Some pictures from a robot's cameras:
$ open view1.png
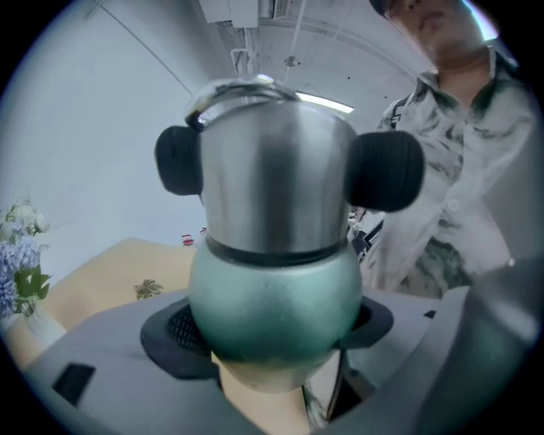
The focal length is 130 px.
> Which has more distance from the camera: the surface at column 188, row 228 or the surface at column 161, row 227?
The surface at column 188, row 228 sits farther back.
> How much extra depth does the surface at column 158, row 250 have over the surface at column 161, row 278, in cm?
Depth difference is 17.7cm.
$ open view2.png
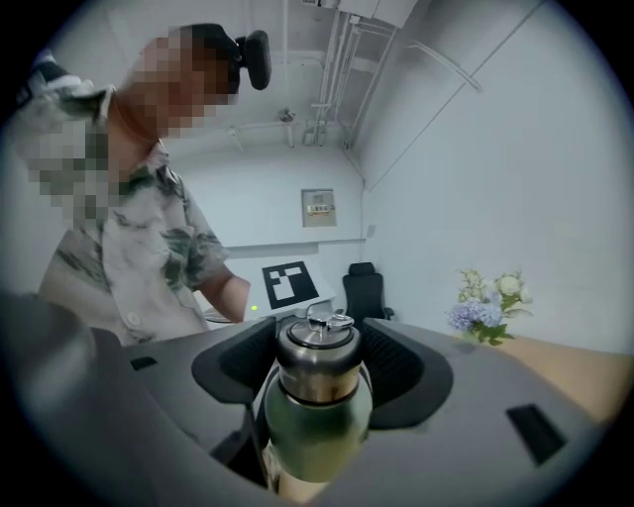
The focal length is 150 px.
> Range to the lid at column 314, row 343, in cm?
Its depth is about 7.1cm.
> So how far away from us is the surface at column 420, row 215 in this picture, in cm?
Roughly 112.6cm.
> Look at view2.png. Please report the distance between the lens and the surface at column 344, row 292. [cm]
Looks like 203.8cm.
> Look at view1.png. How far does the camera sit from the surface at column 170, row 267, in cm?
It's roughly 48.4cm from the lens.
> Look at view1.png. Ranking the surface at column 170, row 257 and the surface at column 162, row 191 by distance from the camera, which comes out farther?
The surface at column 162, row 191, by depth.
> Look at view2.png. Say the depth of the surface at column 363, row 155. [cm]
It's 204.3cm away.
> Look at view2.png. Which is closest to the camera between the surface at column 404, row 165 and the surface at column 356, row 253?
That's the surface at column 404, row 165.
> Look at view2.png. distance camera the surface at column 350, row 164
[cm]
I'd say 218.4cm.
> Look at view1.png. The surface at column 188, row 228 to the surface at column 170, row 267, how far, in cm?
I get 130.7cm.
